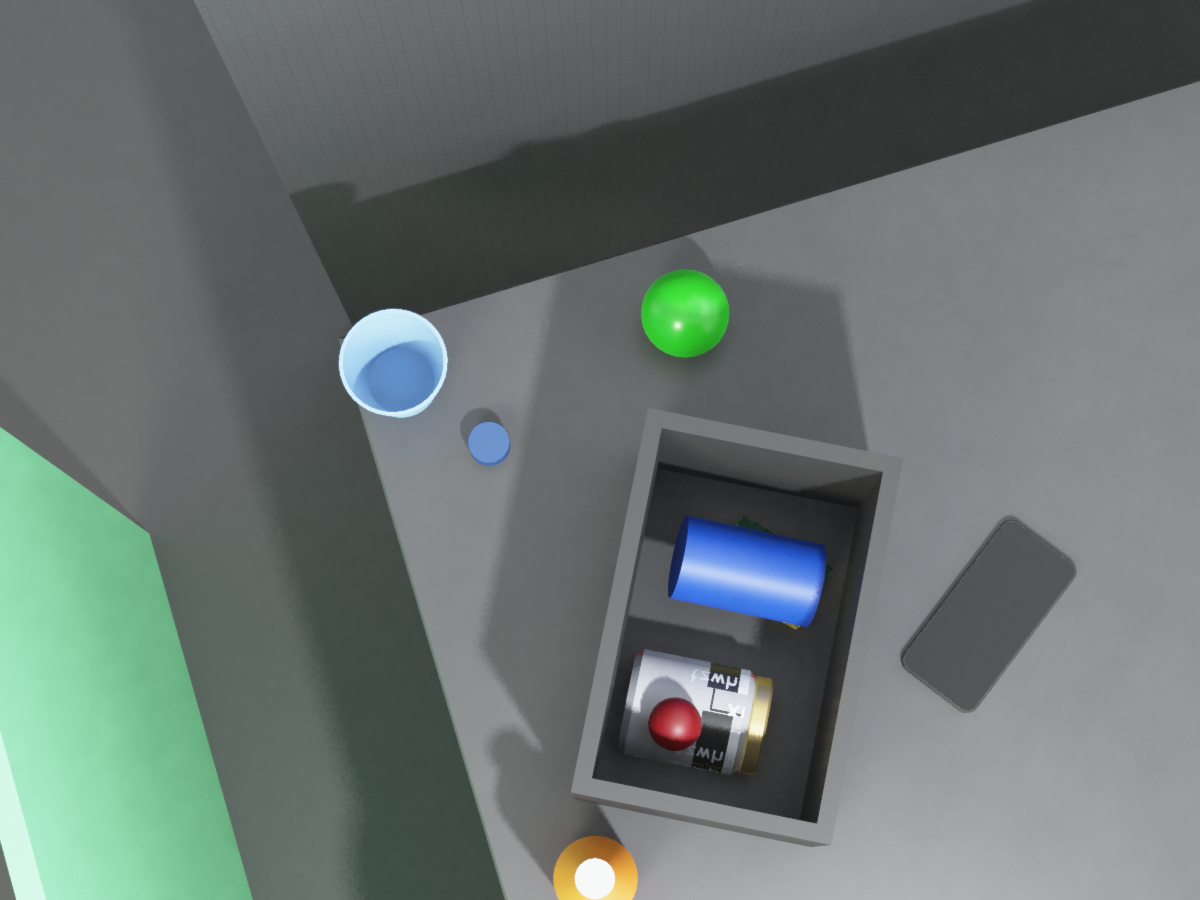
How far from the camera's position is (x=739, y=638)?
2294 millimetres

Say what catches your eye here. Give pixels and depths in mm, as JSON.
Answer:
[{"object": "jar", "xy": [717, 703], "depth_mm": 2200}, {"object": "cylinder", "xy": [489, 443], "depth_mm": 2302}]

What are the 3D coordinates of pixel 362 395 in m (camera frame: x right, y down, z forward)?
(-0.198, -0.045, 2.279)

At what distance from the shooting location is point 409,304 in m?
3.024

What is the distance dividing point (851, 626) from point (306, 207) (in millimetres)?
711

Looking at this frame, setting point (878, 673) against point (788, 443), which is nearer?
point (788, 443)

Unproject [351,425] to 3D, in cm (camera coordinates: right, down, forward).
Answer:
(-28.1, -2.8, 308.8)

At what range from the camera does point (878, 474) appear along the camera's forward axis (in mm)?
2113

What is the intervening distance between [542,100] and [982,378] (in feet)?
1.495

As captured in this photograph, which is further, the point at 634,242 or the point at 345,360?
the point at 634,242

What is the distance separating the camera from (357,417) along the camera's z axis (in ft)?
10.134

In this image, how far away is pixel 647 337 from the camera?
91.99 inches

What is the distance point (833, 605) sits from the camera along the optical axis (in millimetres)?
2298

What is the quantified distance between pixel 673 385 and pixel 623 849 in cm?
42.3

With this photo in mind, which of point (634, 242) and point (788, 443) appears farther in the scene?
point (634, 242)

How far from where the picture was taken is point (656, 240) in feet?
10.122

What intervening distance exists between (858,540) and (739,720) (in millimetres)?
176

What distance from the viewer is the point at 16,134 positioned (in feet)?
10.305
